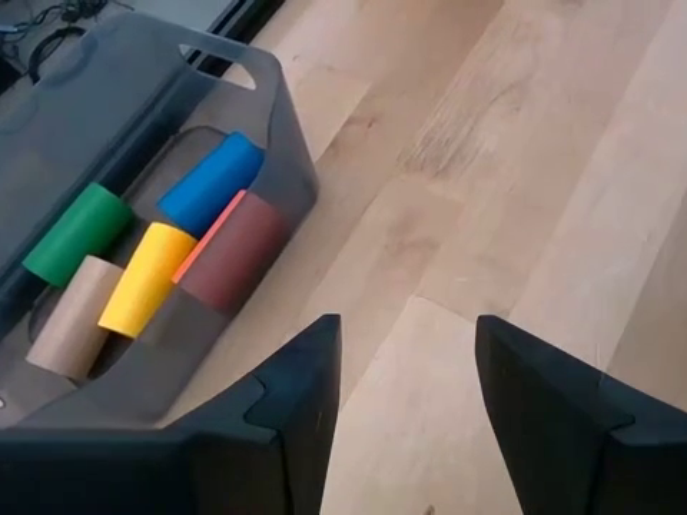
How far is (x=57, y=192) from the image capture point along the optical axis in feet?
0.967

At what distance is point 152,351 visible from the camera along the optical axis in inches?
8.31

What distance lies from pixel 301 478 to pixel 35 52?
2644 millimetres

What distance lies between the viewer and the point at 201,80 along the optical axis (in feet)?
1.068

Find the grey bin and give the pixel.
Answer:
(254,86)

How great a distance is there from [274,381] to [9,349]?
286mm

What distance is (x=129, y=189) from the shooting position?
0.314 metres

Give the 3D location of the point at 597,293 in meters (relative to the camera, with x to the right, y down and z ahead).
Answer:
(0.118, 0.017, 0.209)

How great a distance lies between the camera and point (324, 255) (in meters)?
0.258

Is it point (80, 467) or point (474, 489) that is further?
point (474, 489)

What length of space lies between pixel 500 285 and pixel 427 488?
9.9cm

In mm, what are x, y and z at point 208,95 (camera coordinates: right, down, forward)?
(-95, -114, 331)

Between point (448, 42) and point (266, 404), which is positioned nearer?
point (266, 404)

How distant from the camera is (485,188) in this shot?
0.248 meters

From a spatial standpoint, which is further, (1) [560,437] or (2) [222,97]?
(2) [222,97]

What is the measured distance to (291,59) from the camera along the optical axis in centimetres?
33.2

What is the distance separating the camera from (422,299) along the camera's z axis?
0.231m

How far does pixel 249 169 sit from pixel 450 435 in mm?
175
